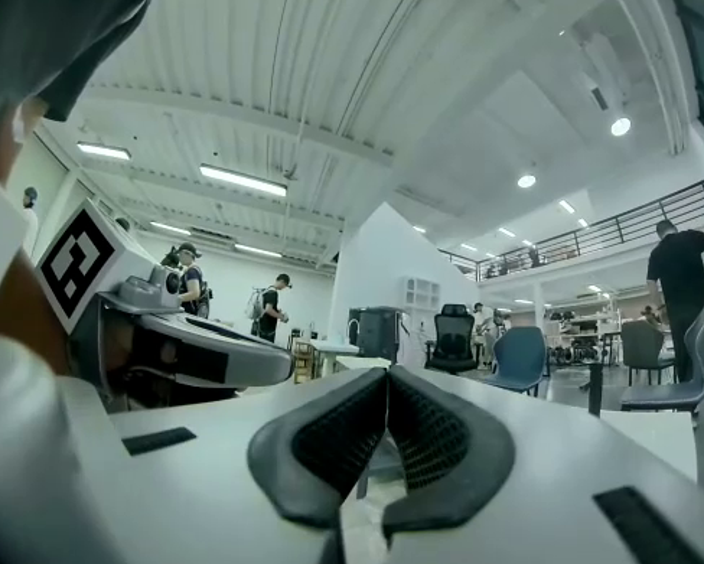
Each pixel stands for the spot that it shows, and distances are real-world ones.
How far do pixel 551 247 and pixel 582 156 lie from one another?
8.979 ft

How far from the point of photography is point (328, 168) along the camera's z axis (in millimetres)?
2599

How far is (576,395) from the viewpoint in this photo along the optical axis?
171.9 cm

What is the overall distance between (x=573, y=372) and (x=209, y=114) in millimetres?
6570

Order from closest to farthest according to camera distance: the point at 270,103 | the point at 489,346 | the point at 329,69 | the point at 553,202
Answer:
the point at 329,69 → the point at 270,103 → the point at 489,346 → the point at 553,202

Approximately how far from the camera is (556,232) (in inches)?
181.85

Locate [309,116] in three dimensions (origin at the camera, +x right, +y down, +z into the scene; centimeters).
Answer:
(-47.5, -159.6, 179.9)

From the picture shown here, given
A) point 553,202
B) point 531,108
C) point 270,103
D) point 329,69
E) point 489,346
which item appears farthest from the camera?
point 553,202

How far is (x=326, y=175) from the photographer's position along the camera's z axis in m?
2.754

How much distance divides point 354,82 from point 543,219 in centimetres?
687.7

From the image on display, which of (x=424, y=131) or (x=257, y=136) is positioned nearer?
(x=424, y=131)

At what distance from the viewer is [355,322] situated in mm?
3321

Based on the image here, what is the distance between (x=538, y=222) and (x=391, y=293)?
5473 mm

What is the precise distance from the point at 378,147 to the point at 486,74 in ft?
4.384

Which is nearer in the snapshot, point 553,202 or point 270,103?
point 270,103

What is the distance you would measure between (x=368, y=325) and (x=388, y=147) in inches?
90.59

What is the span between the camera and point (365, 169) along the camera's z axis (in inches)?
99.59

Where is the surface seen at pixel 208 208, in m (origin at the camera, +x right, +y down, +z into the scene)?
(-3.069, -1.456, 4.150)

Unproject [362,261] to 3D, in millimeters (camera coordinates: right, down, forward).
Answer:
(193, -371, 4006)

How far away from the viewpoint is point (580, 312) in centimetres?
389.3

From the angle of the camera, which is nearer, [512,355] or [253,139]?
[512,355]

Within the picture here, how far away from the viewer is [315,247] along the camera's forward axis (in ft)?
17.743

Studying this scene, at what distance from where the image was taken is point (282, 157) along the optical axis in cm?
248.4
